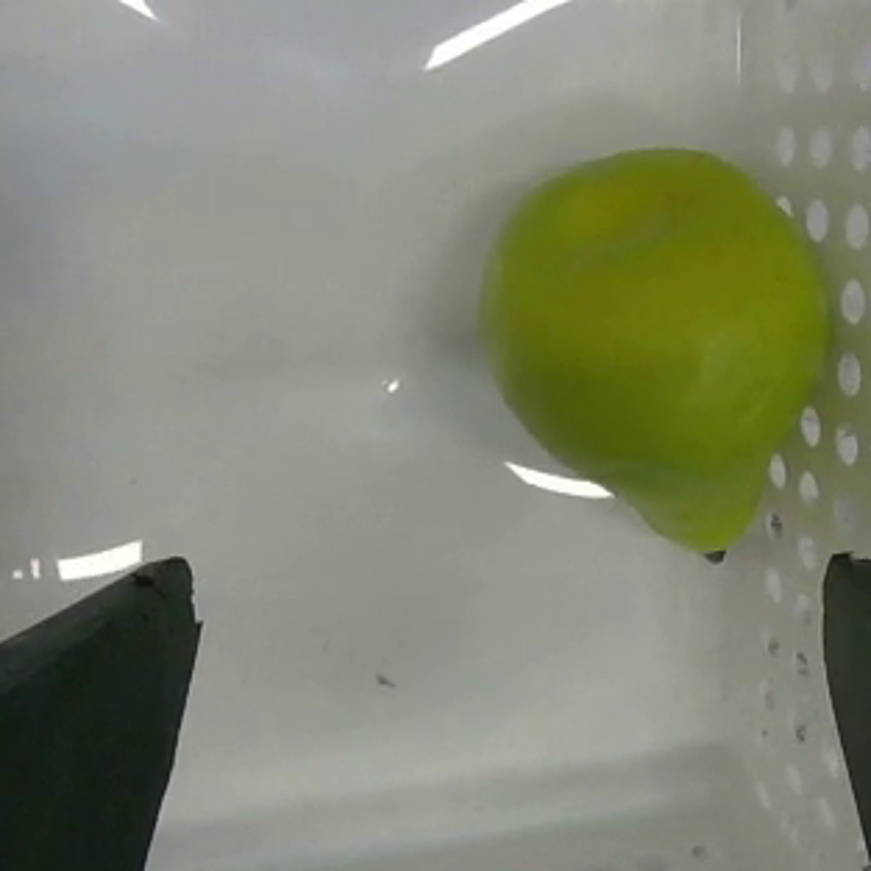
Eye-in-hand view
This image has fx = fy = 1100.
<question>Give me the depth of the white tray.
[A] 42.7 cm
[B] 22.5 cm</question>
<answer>B</answer>
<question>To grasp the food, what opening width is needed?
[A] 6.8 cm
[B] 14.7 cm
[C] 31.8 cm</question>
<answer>A</answer>
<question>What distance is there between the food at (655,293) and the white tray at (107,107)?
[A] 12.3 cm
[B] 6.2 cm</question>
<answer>A</answer>
